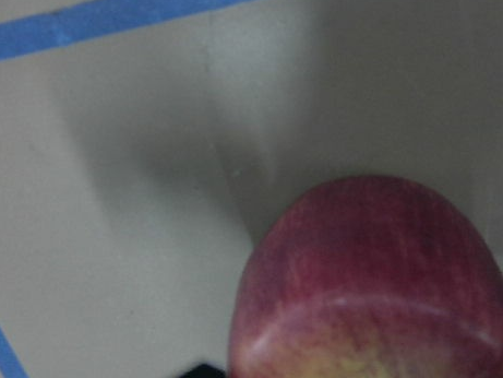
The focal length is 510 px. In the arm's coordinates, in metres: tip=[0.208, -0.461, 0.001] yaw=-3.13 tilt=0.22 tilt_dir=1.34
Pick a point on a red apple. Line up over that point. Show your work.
Red apple: at (373, 294)
Going straight down, the gripper lands at: (353, 300)
Gap right in the image ≈ 0.003 m
Gap up in the image ≈ 0.036 m
Image right, in the arm's axes = (cos(yaw), sin(yaw)) = (cos(-3.13), sin(-3.13)) = (-1.000, -0.012)
Image up, in the arm's axes = (-sin(yaw), cos(yaw)) = (0.012, -1.000)
Move = gap right × image right + gap up × image up = 0.003 × (-1.000, -0.012) + 0.036 × (0.012, -1.000) = (-0.003, -0.036) m
Target = tip + move = (0.208, -0.461) + (-0.003, -0.036) = (0.205, -0.497) m
Length of the move = √((-0.003)² + (-0.036)²) = 0.036 m
Lined up before moving (within 0.02 m)? 0.036 ≥ 0.02, so no
